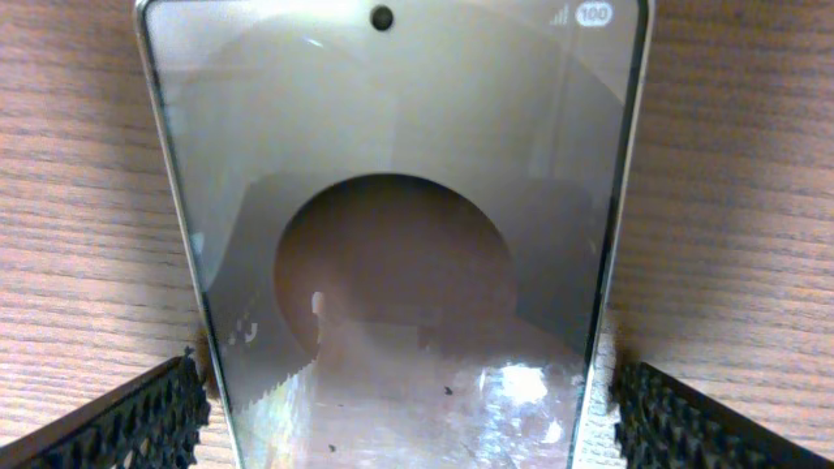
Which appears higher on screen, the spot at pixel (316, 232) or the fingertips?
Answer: The spot at pixel (316, 232)
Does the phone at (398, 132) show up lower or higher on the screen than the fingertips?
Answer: Higher
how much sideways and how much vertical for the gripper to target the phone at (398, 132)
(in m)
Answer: Left by 0.003 meters / up by 0.056 meters
